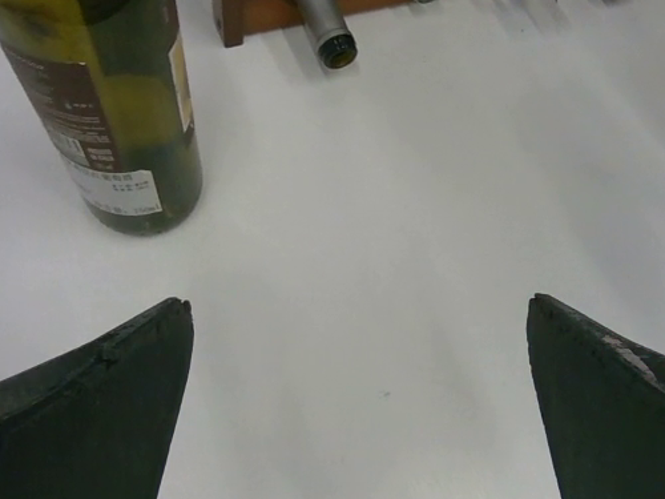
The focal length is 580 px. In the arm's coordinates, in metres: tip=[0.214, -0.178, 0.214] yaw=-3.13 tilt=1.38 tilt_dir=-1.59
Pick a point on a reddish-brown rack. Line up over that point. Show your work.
Reddish-brown rack: pixel (252, 9)
Going straight down, the gripper lands at: (305, 440)
Offset right in the image ≈ -0.054 m
Offset up in the image ≈ 0.303 m
Image right, in the arm's axes = (cos(yaw), sin(yaw)) = (cos(-3.13), sin(-3.13)) = (-1.000, -0.012)
Image up, in the arm's axes = (-sin(yaw), cos(yaw)) = (0.012, -1.000)
Move = offset right · image right + offset up · image up = -0.054 · (-1.000, -0.012) + 0.303 · (0.012, -1.000) = (0.058, -0.302) m
New position = tip + move = (0.214, -0.178) + (0.058, -0.302) = (0.272, -0.480) m
Length of the move = √(0.058² + (-0.302)²) = 0.308 m
Lined up to begin with (within 0.02 m)? 0.308 ≥ 0.02, so no
